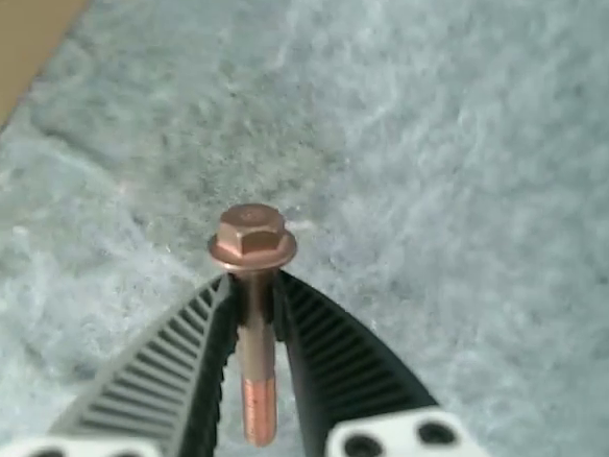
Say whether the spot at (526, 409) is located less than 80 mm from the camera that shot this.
no
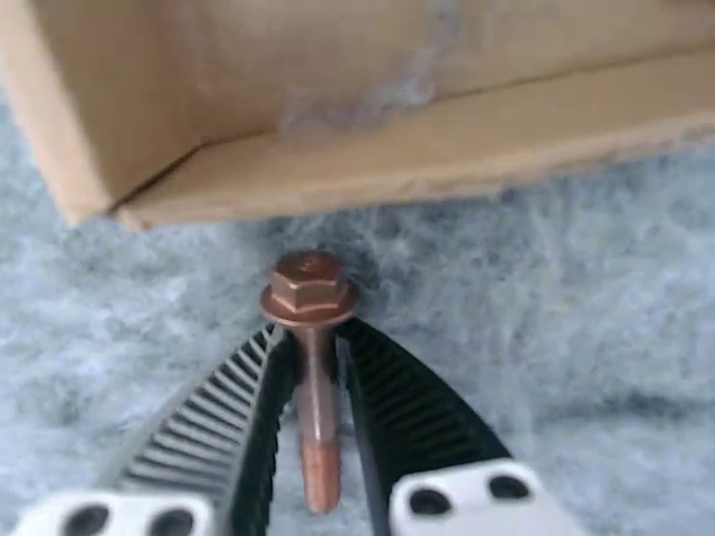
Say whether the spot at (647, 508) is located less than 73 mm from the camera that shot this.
no
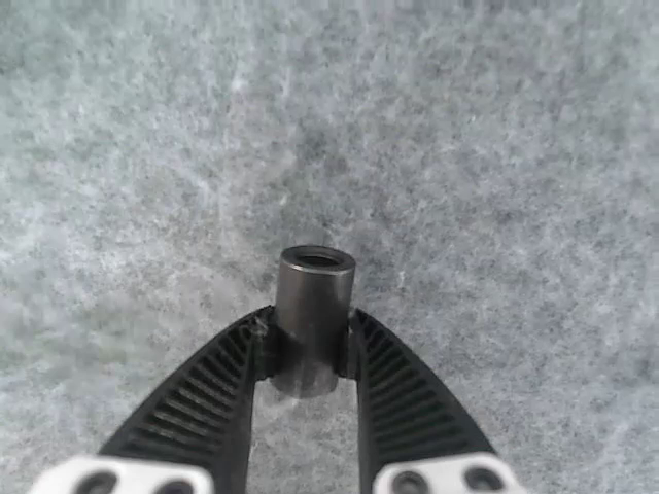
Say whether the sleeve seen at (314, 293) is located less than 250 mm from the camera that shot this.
yes
